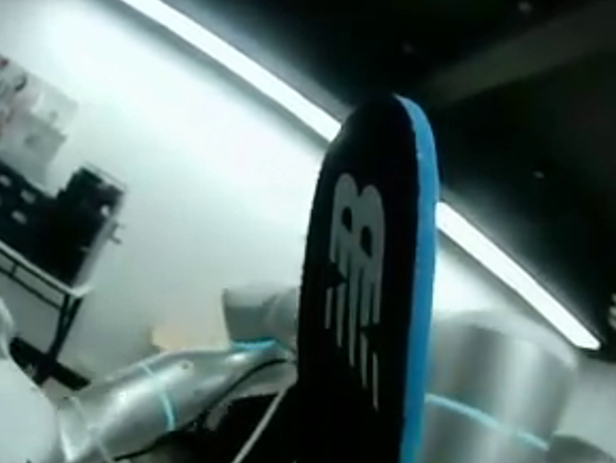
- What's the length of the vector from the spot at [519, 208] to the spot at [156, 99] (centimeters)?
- About 296.8 centimeters
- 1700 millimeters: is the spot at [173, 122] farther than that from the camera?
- Yes
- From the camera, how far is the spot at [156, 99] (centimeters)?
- About 297.6 centimeters
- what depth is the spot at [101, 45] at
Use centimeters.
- About 286.2 centimeters
